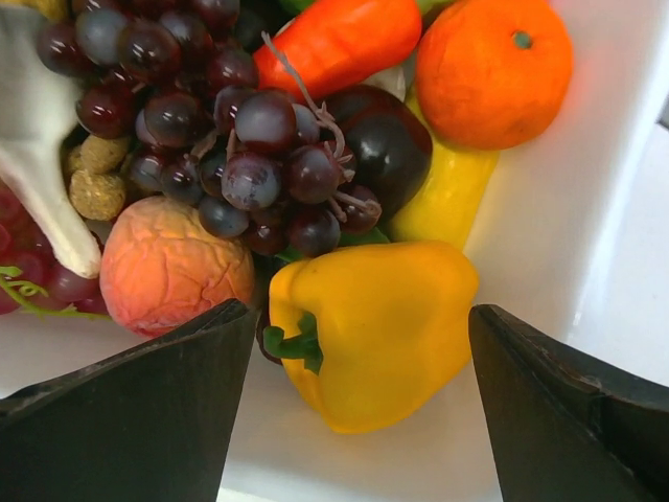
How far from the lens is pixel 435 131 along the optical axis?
8.70 inches

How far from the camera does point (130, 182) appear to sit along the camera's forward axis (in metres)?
0.201

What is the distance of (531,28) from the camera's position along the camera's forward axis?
186 millimetres

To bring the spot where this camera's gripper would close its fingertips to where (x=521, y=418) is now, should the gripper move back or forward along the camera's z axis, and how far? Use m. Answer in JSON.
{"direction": "back", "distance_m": 0.053}

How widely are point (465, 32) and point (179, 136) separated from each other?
123mm

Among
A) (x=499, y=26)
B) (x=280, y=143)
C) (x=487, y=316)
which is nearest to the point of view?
(x=487, y=316)

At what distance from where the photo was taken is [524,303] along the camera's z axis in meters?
0.183

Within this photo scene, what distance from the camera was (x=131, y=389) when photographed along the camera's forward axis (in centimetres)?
7.7

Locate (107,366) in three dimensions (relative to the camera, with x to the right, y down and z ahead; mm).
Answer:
(-42, 22, 88)

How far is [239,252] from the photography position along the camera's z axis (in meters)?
0.197

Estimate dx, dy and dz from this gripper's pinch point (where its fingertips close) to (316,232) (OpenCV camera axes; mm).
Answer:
(-15, -25, 28)

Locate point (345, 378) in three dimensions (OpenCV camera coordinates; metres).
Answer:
(0.004, 0.046, 0.162)

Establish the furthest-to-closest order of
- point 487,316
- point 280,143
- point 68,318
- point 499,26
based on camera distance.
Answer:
point 68,318 > point 499,26 > point 280,143 > point 487,316

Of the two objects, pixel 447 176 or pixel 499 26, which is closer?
pixel 499 26

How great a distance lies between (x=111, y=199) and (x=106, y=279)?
34 mm

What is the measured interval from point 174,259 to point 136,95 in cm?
6.4

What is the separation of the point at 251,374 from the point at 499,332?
127 mm

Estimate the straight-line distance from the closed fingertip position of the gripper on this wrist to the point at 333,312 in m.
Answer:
0.013

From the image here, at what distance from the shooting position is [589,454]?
0.067 metres

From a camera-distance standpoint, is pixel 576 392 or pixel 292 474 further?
pixel 292 474

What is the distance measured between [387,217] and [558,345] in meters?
0.132

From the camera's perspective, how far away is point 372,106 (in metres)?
0.200

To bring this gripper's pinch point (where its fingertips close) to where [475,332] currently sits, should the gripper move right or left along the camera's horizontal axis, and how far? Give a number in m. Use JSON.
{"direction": "right", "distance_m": 0.035}

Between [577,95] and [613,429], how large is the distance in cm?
17.5

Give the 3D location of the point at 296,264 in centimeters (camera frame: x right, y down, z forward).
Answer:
(-1.4, 0.5, 17.9)

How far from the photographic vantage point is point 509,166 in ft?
0.792

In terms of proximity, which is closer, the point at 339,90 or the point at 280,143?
the point at 280,143
